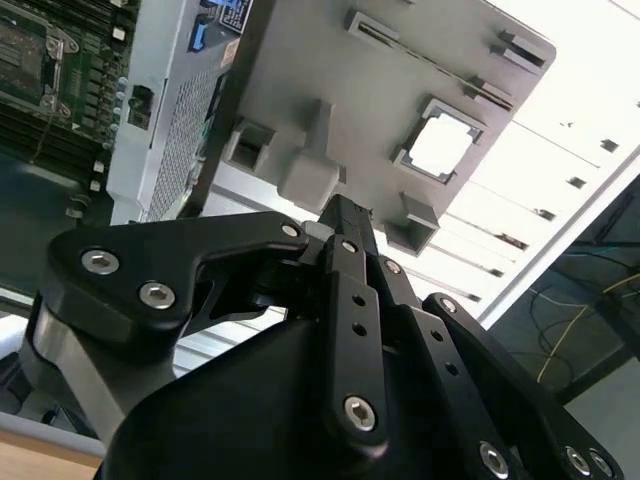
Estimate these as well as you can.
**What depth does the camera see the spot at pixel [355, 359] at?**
around 7.3 centimeters

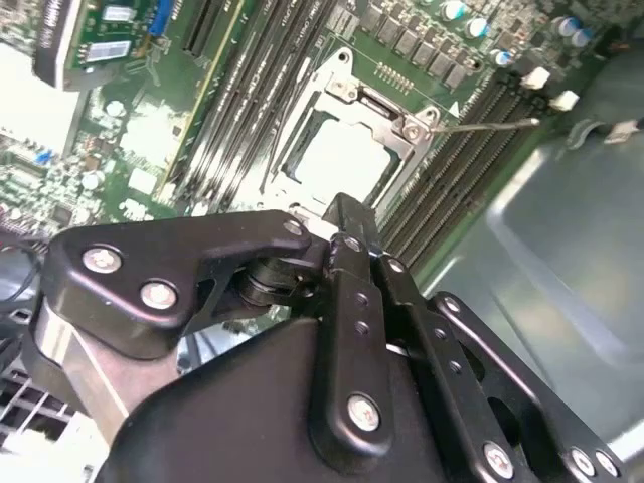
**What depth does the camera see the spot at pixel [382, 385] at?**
around 7.0 centimeters

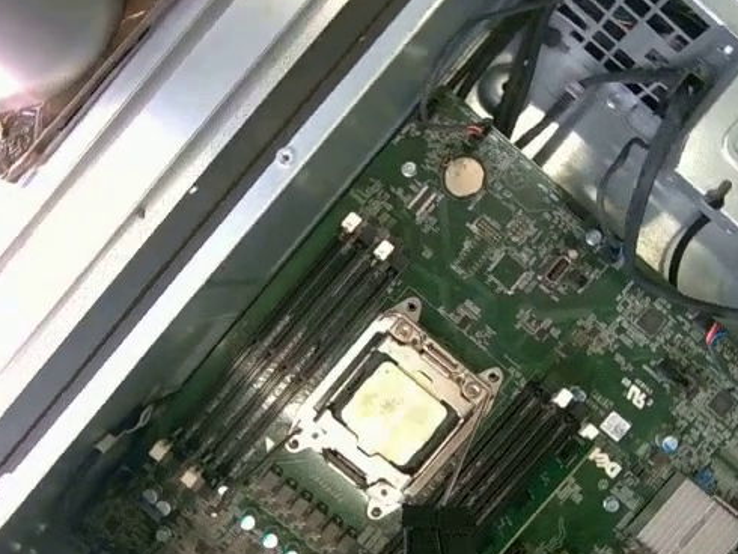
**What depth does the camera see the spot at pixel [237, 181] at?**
around 16.0 centimeters

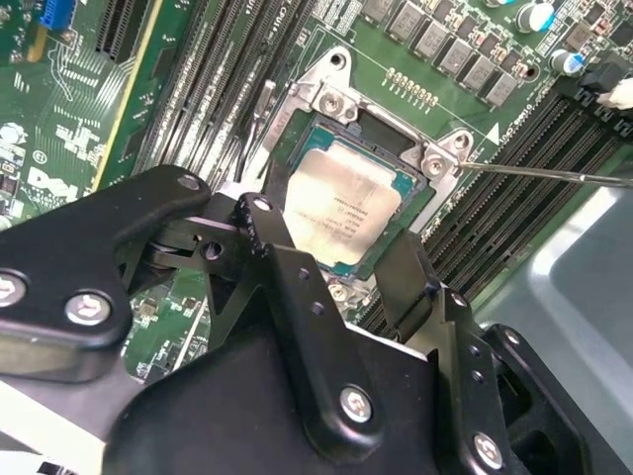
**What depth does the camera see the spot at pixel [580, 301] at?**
around 15.2 centimeters

